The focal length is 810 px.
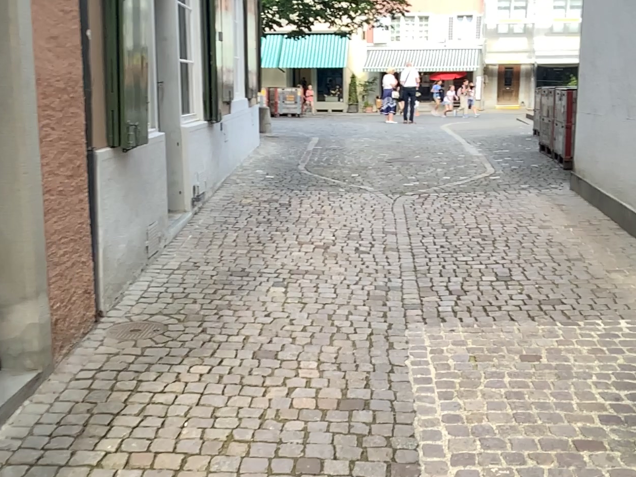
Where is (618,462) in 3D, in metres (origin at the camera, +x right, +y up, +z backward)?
(1.03, -0.77, -2.77)

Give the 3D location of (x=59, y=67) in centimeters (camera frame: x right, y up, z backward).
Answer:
(-114, 76, -362)

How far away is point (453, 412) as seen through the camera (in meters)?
3.19

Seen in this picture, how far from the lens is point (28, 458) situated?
285 cm

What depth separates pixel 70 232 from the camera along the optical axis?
3.79 metres

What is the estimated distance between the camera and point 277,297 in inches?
184

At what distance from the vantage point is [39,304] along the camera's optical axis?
3533mm

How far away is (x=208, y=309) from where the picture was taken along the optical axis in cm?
445

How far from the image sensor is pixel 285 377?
3.54 meters

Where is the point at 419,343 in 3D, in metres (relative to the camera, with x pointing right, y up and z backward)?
(0.49, -0.51, -3.93)

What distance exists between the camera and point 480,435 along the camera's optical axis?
9.84 ft

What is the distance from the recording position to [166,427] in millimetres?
3082
